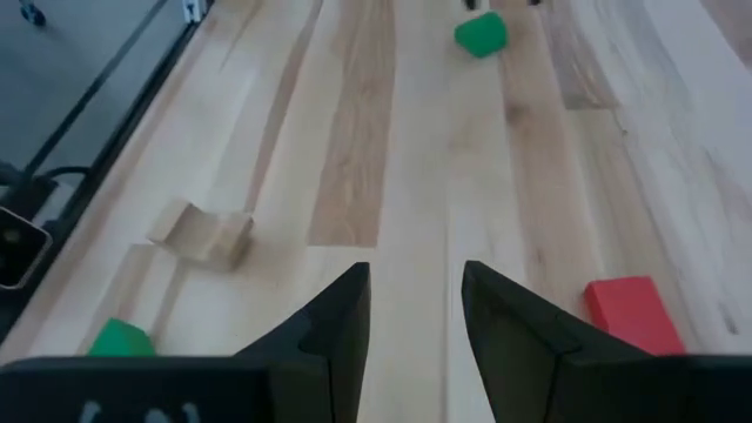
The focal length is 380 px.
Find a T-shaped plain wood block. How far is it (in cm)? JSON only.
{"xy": [205, 236], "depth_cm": 23.7}
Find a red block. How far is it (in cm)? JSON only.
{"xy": [623, 300], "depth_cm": 18.4}
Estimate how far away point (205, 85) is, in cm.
36.3
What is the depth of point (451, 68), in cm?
32.5
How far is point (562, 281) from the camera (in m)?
0.209
